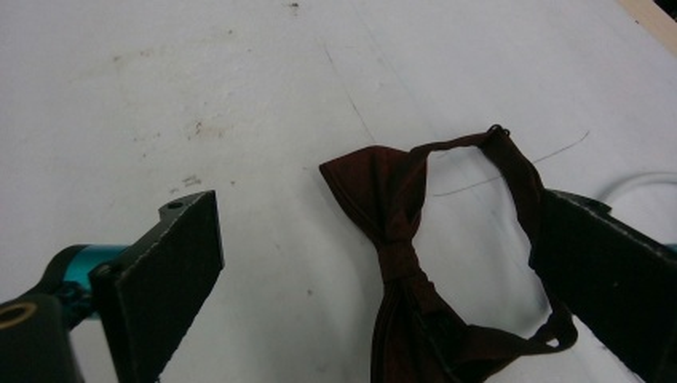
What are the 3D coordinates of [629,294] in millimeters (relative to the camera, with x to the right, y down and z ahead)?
(56, 20, 67)

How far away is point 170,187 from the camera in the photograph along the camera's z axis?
6.98 inches

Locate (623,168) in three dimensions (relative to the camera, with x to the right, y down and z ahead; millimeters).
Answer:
(170, -13, 205)

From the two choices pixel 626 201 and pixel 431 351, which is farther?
pixel 626 201

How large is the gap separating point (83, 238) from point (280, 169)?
0.098m

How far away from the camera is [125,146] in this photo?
0.607 ft

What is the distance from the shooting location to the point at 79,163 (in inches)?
7.04

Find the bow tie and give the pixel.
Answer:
(390, 216)

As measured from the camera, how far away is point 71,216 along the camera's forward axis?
6.58 inches

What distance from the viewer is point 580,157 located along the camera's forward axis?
20.6cm

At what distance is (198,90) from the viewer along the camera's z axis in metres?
0.204

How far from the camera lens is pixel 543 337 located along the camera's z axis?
0.527 ft

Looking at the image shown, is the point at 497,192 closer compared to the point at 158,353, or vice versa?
the point at 158,353

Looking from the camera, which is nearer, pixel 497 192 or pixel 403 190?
pixel 403 190

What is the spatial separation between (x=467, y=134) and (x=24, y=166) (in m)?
0.240

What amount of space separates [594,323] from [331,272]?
0.355 ft

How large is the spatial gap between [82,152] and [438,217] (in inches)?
7.50

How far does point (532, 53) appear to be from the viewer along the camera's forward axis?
24.1 cm
